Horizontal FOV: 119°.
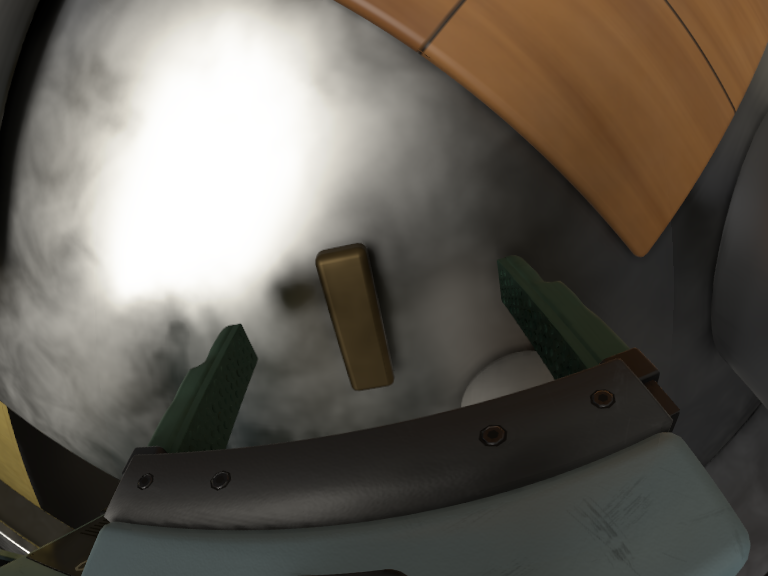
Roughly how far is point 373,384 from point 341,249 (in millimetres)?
75

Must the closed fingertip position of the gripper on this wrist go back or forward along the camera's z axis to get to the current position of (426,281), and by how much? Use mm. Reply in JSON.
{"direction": "forward", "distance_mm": 29}

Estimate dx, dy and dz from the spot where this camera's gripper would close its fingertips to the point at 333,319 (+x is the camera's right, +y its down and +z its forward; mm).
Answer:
(-18, 5, 21)

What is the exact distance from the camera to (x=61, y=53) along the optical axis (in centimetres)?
11.2

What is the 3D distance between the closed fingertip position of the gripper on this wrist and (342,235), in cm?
4.0

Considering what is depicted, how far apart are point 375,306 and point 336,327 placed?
0.02m

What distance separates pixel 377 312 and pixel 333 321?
0.070 ft

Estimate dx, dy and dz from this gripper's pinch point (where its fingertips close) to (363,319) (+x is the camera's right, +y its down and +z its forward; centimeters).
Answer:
(-0.4, 0.5, 2.1)

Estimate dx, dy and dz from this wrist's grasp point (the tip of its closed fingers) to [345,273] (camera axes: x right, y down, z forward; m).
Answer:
(-0.011, -0.017, 0.010)

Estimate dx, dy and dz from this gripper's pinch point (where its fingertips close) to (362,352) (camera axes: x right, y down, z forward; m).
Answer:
(-0.005, 0.022, 0.029)

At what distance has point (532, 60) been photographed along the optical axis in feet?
0.41

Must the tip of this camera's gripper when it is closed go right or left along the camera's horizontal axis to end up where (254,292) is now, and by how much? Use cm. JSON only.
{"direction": "left", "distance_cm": 5.9}

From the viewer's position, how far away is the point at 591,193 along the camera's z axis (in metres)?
0.15

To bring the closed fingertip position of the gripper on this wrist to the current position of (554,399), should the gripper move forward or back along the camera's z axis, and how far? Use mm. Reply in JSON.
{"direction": "back", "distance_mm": 94}

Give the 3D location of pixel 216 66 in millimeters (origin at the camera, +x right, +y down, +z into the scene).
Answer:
(-74, -97, 130)

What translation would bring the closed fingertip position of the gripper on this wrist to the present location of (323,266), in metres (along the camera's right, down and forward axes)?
(-0.021, -0.020, 0.008)

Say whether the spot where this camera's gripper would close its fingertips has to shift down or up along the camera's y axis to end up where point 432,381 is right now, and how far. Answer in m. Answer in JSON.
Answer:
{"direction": "down", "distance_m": 0.044}

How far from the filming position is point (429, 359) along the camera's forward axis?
201 mm

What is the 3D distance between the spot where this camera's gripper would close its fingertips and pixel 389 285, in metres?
0.03

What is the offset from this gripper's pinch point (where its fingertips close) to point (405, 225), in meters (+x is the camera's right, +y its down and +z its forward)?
(0.016, -0.039, 0.016)
